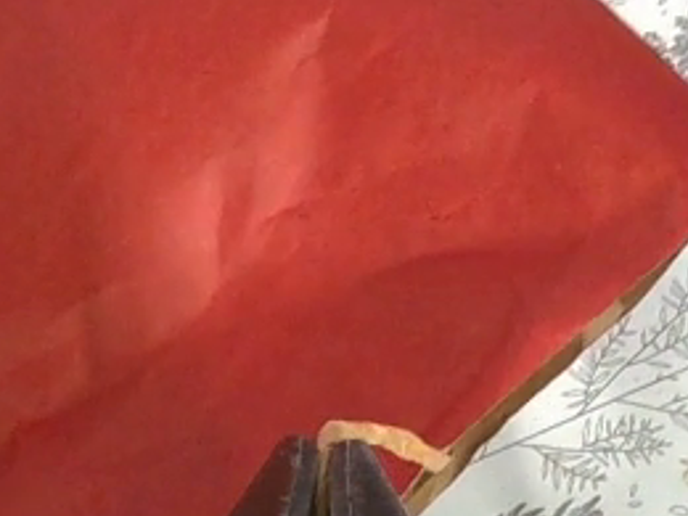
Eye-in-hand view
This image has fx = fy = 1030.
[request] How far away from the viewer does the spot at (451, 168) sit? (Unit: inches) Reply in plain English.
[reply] 10.3 in from the camera.
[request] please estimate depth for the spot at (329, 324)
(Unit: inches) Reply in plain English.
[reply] I'd say 9.7 in.
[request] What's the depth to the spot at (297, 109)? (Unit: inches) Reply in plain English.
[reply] 10.5 in or so.
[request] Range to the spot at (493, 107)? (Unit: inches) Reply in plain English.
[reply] 10.5 in.
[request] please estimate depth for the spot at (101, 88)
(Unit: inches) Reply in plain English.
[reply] Looks like 10.5 in.
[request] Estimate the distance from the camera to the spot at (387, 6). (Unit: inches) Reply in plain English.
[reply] About 10.9 in from the camera.
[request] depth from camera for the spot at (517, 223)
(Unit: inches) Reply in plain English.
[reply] Roughly 10.0 in from the viewpoint.
